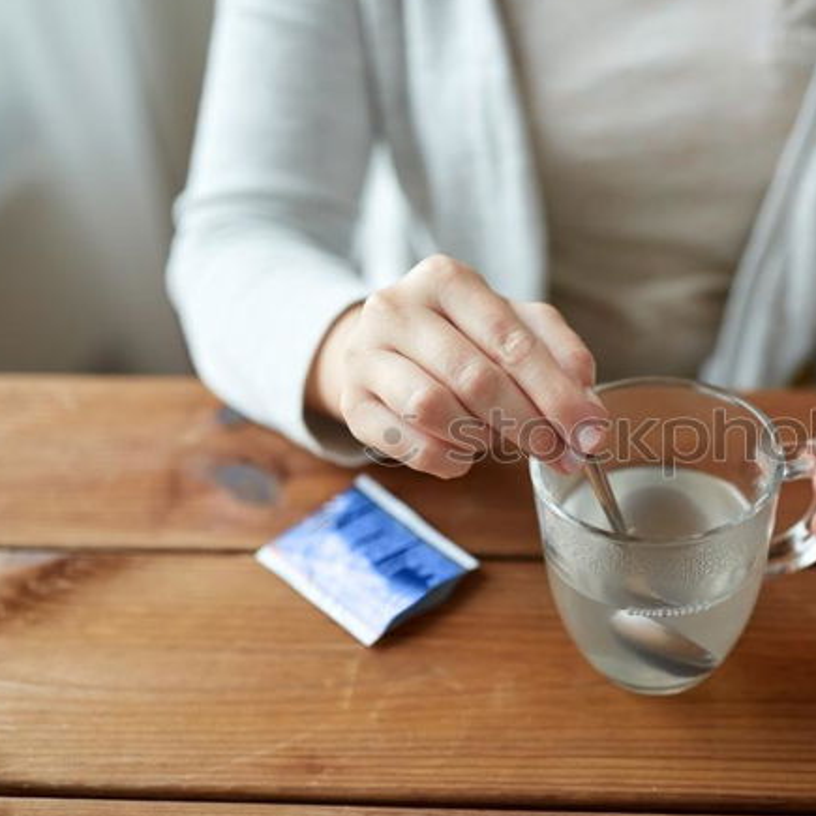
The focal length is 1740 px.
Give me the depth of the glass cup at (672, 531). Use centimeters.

61.3

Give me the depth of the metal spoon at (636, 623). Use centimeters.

58.6

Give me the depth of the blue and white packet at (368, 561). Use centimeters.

65.3

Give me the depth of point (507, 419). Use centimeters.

57.9

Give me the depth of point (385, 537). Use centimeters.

66.6

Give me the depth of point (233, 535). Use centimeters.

67.1

